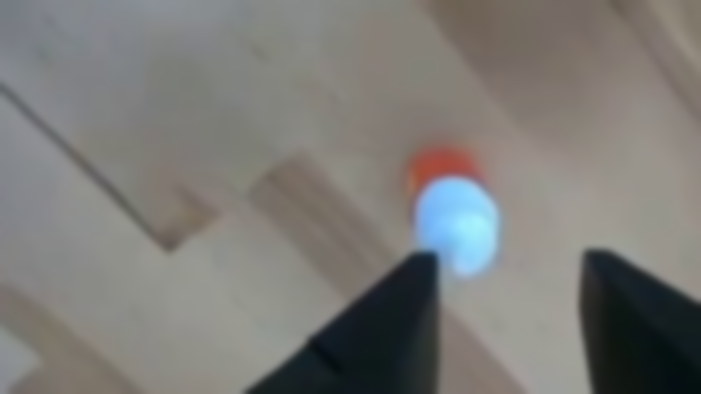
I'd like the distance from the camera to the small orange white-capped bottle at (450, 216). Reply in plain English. The small orange white-capped bottle at (450, 216) is at a depth of 0.152 m.
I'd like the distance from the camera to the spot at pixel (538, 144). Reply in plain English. The estimated depth of the spot at pixel (538, 144) from the camera is 0.178 m.
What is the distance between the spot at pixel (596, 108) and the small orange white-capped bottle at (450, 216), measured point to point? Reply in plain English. distance from the spot at pixel (596, 108) to the small orange white-capped bottle at (450, 216) is roughly 0.054 m
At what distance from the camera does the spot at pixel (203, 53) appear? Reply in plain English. The spot at pixel (203, 53) appears at a camera distance of 0.174 m.
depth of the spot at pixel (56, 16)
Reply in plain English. Along the camera's viewing axis, the spot at pixel (56, 16) is 0.172 m out.
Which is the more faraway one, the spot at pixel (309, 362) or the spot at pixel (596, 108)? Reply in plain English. Of the spot at pixel (309, 362) and the spot at pixel (596, 108), the one sitting further away is the spot at pixel (596, 108).
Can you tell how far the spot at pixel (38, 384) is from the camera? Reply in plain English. The range from the camera to the spot at pixel (38, 384) is 0.202 m.
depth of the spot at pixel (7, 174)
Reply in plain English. The spot at pixel (7, 174) sits 0.184 m from the camera.
